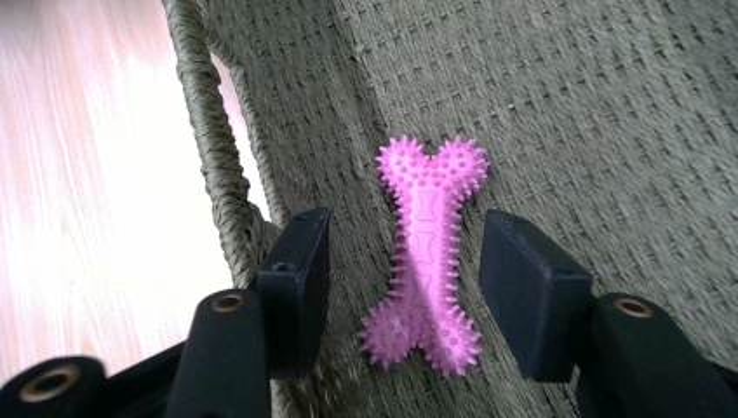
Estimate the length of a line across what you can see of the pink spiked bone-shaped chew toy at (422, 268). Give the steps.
True size: about 9.3 cm
Edges: (420, 348), (427, 155)
Apparent size = sqrt((427 - 420)^2 + (348 - 155)^2) = 193 px
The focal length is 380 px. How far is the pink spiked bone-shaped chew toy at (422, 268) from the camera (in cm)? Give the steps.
Depth = focal length * true size / apparent size = 380 * 9.3 / 193 = 18.3 cm
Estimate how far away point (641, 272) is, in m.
0.19
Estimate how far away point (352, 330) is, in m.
0.21
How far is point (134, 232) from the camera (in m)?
0.25
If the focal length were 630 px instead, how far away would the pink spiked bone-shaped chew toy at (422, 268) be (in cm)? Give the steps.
Depth = focal length * true size / apparent size = 630 * 9.3 / 193 = 30.4 cm
